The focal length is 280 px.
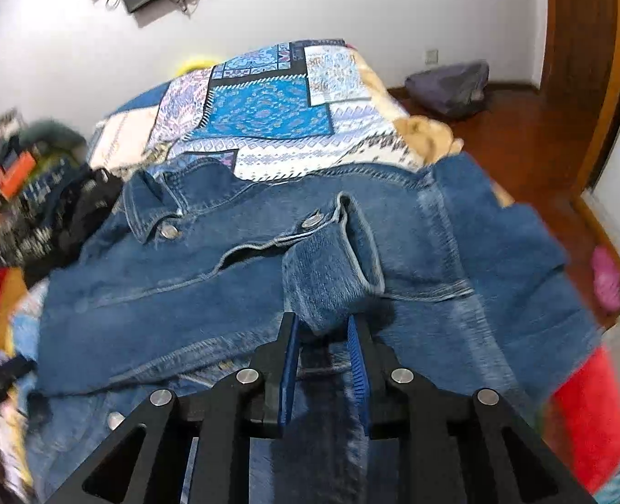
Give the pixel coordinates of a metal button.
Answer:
[312,221]

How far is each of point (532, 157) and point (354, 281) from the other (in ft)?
4.48

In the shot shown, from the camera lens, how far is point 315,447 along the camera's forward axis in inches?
4.17

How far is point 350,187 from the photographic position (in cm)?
23.5

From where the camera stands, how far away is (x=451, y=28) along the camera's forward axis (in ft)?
3.38

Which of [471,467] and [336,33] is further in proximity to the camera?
[336,33]

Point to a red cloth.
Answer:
(590, 412)

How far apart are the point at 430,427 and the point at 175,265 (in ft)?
0.85

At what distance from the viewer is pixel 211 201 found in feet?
0.98

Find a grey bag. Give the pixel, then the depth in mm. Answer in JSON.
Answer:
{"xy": [451, 82], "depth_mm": 1048}

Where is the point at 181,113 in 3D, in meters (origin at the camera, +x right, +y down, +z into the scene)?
(-0.300, -0.319, 0.549)

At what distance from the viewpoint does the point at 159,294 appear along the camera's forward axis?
0.775 ft

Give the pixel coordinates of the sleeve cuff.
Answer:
(328, 271)

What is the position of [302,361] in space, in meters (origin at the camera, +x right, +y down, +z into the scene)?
(-0.004, 0.054, 0.132)

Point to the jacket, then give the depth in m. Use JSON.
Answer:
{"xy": [191, 280], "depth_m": 0.235}

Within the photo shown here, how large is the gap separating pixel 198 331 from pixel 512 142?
4.748 ft

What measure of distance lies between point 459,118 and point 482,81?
0.837ft

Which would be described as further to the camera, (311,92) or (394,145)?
(311,92)

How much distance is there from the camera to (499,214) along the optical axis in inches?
6.33

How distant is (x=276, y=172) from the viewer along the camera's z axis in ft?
1.18

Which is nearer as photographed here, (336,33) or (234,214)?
(234,214)

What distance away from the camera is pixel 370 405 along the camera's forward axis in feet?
0.22
